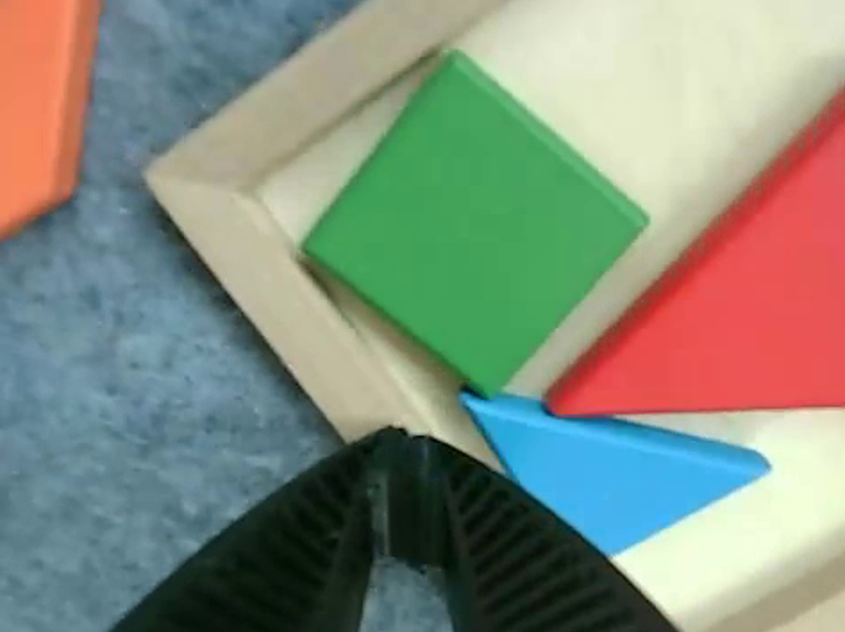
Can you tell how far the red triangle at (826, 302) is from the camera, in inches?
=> 4.5 in
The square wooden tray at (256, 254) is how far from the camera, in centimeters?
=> 11.5 cm
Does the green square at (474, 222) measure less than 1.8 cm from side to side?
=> no
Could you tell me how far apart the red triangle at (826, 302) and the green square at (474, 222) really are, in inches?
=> 2.0 in
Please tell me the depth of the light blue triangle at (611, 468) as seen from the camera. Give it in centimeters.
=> 12.2 cm
